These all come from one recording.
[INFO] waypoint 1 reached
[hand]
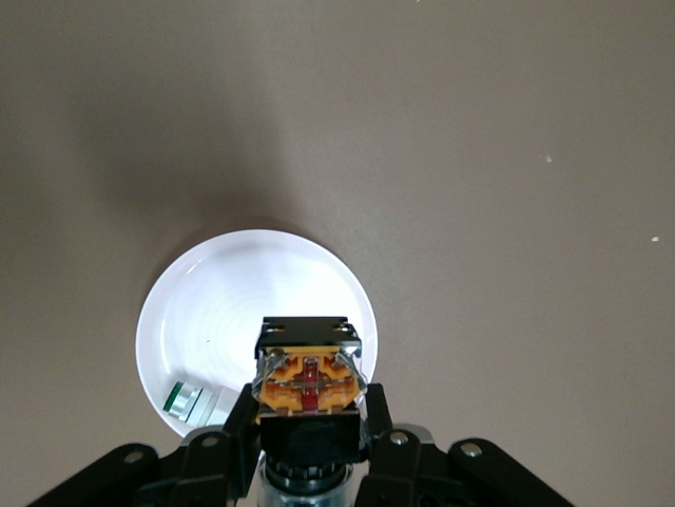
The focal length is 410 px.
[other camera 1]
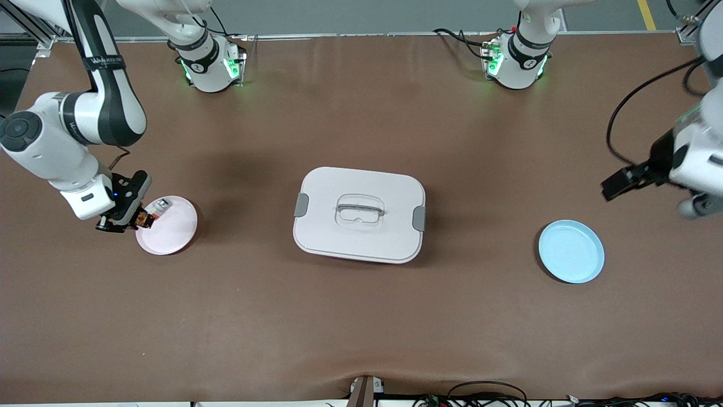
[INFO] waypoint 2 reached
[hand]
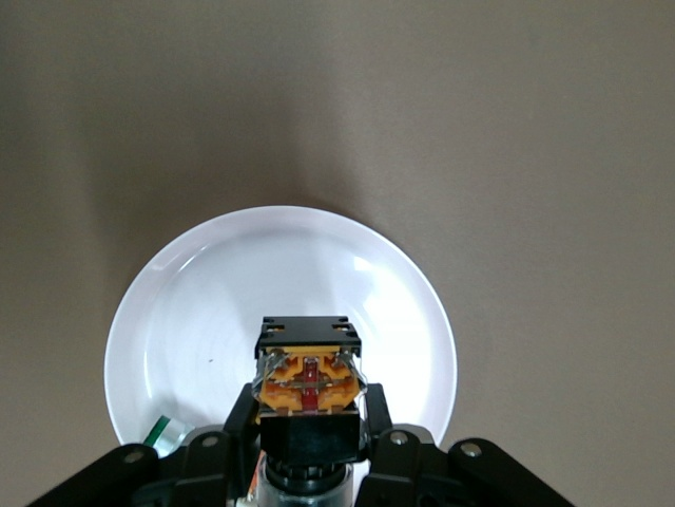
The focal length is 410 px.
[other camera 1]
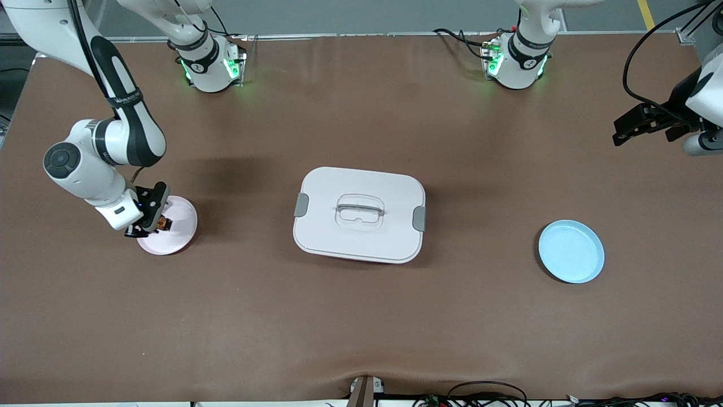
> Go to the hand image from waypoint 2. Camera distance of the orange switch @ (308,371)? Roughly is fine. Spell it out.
Thirteen centimetres
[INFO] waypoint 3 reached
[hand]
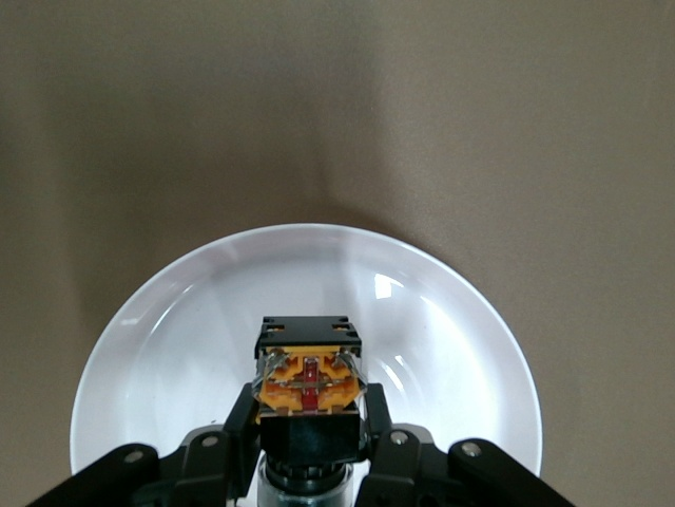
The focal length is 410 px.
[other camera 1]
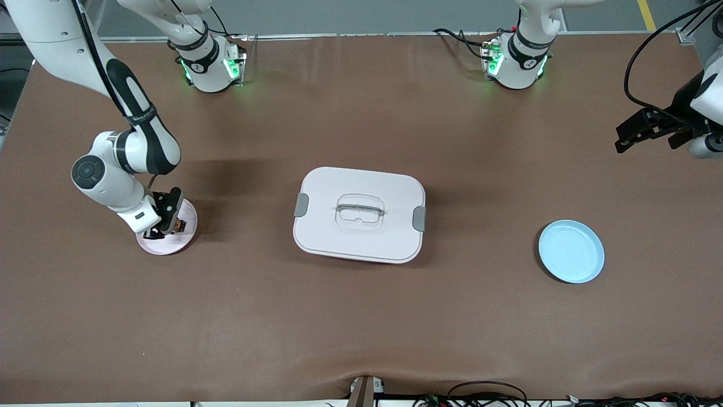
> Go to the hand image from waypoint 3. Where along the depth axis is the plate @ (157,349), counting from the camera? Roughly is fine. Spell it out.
Seventeen centimetres
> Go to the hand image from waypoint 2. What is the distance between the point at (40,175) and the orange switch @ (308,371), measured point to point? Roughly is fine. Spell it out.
Eighteen centimetres
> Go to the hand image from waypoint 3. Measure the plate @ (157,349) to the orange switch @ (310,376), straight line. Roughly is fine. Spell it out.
Seven centimetres
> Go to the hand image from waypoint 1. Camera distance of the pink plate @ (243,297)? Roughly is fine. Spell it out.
Thirty-two centimetres
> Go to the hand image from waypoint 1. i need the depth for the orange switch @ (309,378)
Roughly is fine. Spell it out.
Thirteen centimetres
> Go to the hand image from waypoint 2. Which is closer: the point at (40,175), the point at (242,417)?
The point at (242,417)
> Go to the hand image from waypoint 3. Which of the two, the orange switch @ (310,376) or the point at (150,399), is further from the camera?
The point at (150,399)
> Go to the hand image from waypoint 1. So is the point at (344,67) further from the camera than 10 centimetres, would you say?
Yes
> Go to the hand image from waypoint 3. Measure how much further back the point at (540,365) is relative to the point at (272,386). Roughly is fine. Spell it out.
Five centimetres
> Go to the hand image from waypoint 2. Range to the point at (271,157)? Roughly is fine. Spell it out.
Twenty-two centimetres
